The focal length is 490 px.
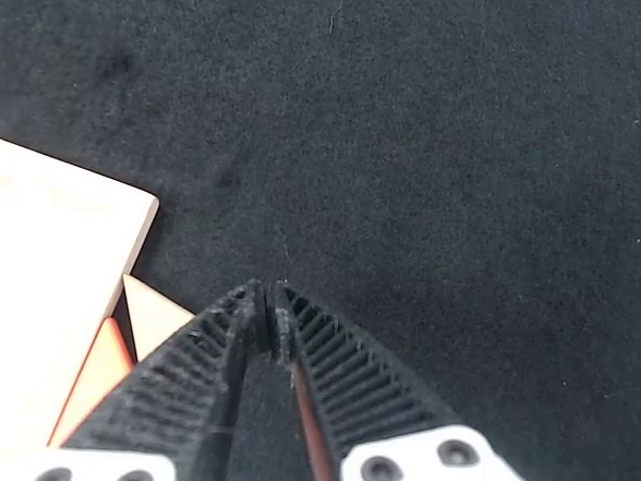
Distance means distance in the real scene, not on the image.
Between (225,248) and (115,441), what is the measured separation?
0.093 meters

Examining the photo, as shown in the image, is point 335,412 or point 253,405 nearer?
point 335,412

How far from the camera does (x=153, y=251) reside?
16.7 cm

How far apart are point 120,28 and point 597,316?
0.203m

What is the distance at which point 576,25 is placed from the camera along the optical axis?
0.204 meters

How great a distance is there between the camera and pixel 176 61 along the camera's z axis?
0.587ft

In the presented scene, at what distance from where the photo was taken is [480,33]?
0.197 m

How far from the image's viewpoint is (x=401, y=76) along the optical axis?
7.46 inches

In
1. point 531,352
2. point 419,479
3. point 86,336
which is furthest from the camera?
point 531,352

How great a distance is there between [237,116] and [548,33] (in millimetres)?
130

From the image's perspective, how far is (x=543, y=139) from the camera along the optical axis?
0.193 meters

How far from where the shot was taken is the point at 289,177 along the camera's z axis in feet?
0.582

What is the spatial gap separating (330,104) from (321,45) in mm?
24

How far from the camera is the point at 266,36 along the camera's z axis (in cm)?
18.5

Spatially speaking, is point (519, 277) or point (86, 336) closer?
point (86, 336)

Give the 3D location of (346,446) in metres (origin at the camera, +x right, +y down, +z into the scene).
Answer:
(0.004, 0.034, 0.083)

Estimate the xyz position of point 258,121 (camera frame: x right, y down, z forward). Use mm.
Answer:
(-22, -43, 179)

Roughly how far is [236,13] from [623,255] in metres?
0.171

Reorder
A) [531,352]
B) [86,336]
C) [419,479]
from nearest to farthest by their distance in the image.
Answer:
[419,479]
[86,336]
[531,352]

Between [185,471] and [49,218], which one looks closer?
[185,471]

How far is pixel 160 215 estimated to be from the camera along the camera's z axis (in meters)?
0.169

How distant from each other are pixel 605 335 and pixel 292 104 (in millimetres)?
141

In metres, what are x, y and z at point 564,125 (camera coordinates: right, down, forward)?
(0.094, -0.044, 0.195)
